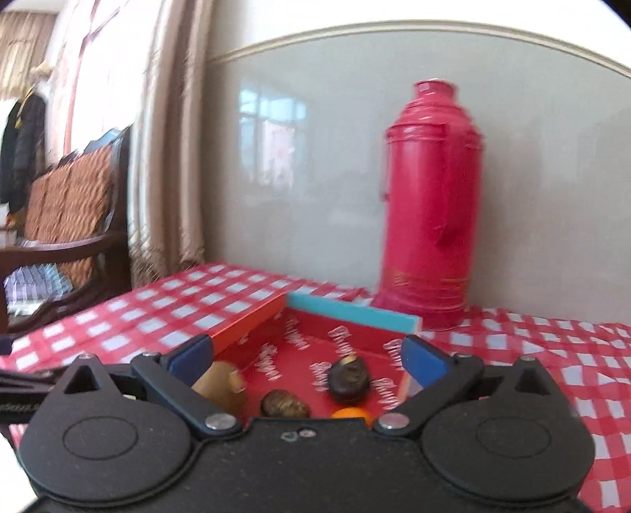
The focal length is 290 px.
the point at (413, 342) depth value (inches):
4.6
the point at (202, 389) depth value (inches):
7.7
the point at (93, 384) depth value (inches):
2.8
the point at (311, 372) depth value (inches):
11.7
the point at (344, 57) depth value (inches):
19.2
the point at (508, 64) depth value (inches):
13.6
